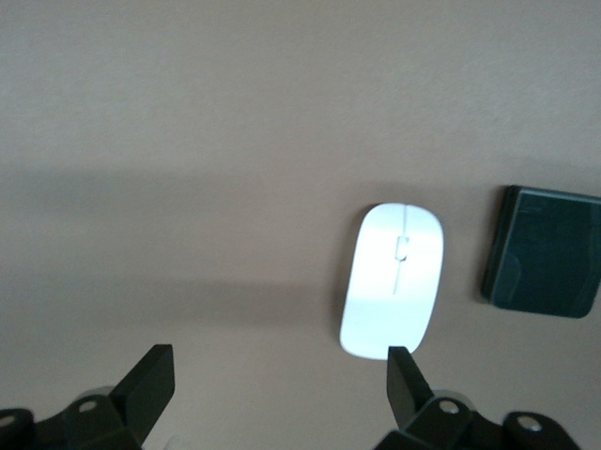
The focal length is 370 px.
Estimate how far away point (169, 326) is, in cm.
26.3
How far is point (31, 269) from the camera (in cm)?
25.3
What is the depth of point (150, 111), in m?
0.23
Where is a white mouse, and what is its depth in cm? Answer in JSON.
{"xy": [397, 262], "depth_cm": 22.6}
